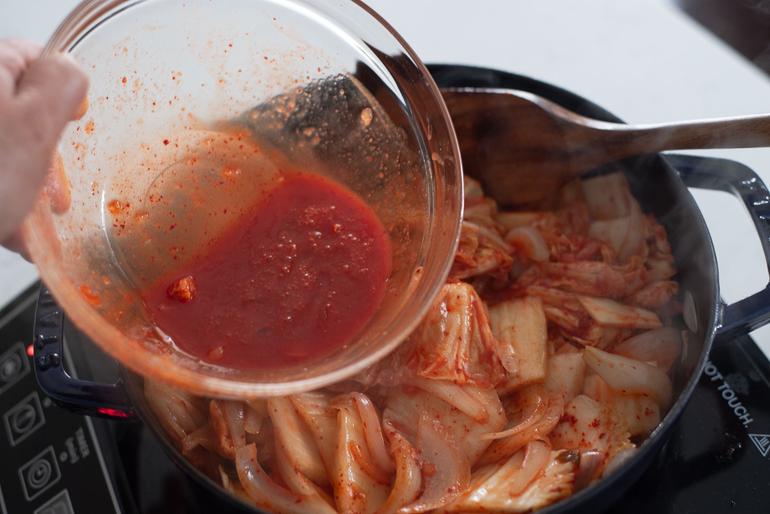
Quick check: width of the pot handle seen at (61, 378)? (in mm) 34 mm
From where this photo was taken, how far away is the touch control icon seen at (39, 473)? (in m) 0.427 m
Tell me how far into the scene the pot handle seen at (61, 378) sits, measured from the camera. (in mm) 375 mm
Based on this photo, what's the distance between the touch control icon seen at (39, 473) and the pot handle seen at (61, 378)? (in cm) 8.1 cm
